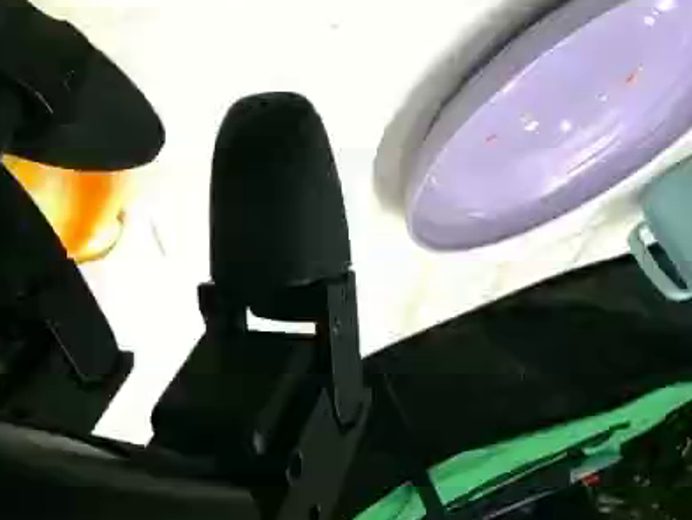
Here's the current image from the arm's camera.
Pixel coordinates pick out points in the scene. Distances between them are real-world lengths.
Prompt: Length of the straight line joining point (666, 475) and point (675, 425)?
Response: 29.7 cm

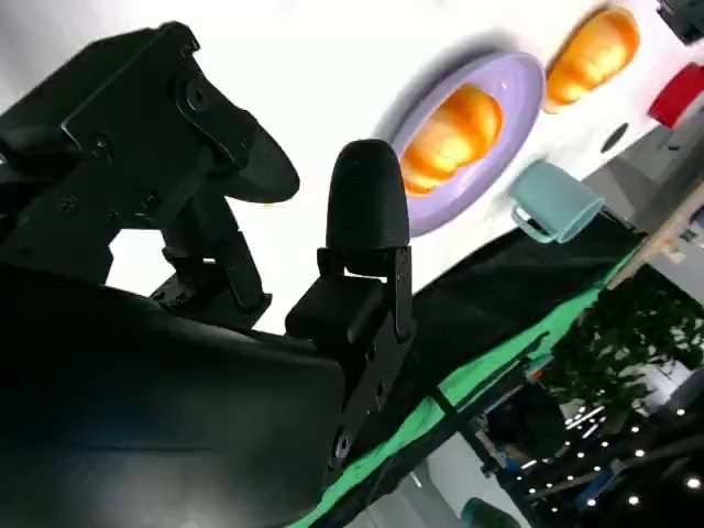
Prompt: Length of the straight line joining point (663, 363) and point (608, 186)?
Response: 258.2 cm

